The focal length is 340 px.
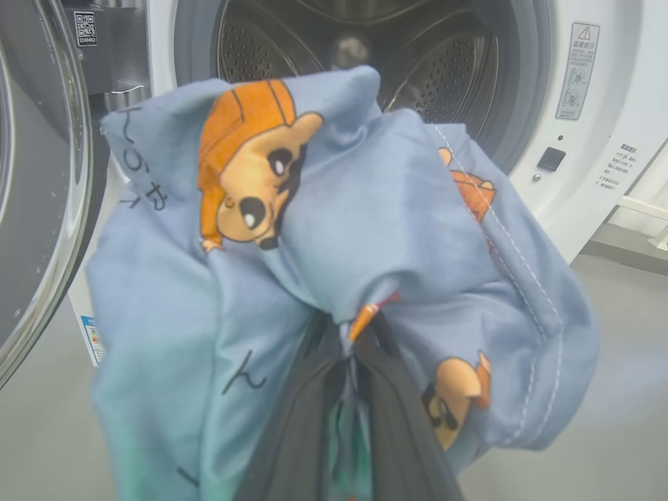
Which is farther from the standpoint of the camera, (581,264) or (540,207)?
(581,264)

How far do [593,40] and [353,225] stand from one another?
0.320 metres

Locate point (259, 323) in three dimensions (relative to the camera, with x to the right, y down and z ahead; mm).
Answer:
(-19, 18, 89)

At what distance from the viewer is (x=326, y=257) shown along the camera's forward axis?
8.6cm

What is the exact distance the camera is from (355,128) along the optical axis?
92 mm

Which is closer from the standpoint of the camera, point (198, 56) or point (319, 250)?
point (319, 250)

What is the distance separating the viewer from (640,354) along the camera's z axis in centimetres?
82.4

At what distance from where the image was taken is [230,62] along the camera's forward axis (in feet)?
0.944

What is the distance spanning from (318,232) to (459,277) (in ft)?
0.130

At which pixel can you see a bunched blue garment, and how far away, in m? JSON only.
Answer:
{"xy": [358, 223], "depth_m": 0.086}

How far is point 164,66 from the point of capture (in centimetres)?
27.6

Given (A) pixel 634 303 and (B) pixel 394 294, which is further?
(A) pixel 634 303

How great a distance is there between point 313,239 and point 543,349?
7.0 cm

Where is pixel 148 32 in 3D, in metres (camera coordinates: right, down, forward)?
(-0.138, -0.163, 0.256)

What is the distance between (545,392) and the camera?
0.086 meters

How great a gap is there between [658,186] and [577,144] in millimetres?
1325

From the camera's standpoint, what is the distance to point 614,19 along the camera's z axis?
0.248 meters

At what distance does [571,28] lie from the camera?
0.841 feet
